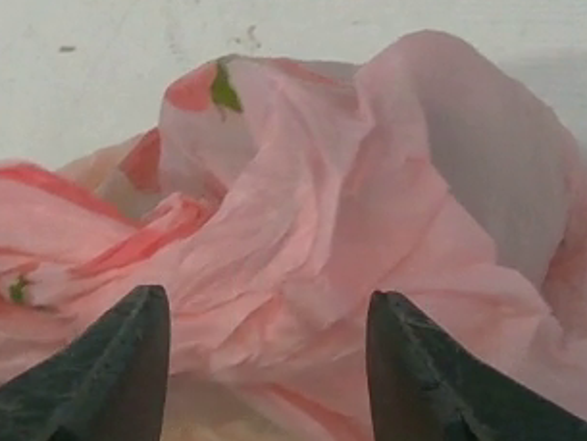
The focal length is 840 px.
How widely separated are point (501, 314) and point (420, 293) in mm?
21

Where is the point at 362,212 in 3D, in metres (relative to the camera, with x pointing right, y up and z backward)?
(0.016, 0.002, -0.196)

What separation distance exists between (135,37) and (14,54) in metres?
0.093

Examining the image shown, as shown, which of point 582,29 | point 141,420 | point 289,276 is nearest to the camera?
point 141,420

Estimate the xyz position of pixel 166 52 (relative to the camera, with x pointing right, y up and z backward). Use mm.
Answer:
(-71, 93, -463)

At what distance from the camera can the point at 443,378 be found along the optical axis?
99mm

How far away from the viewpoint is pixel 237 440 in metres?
0.272

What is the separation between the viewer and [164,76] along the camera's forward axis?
0.458 metres

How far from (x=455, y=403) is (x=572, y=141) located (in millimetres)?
273

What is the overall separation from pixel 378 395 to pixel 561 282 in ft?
0.681

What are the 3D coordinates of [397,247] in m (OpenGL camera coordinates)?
(0.025, -0.006, -0.199)

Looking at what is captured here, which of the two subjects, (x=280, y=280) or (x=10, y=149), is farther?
(x=10, y=149)

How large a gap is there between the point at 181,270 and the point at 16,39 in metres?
0.376

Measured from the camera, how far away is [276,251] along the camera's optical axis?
7.59 inches

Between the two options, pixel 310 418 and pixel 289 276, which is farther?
pixel 310 418

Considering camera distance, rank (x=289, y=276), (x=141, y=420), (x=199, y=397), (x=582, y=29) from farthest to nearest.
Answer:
1. (x=582, y=29)
2. (x=199, y=397)
3. (x=289, y=276)
4. (x=141, y=420)

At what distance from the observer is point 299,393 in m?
0.213

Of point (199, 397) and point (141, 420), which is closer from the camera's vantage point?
point (141, 420)

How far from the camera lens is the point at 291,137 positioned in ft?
0.657

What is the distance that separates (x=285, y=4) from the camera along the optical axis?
17.14 inches

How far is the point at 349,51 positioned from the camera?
0.412 metres

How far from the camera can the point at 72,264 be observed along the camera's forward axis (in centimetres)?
21.6

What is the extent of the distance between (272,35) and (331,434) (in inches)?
10.38
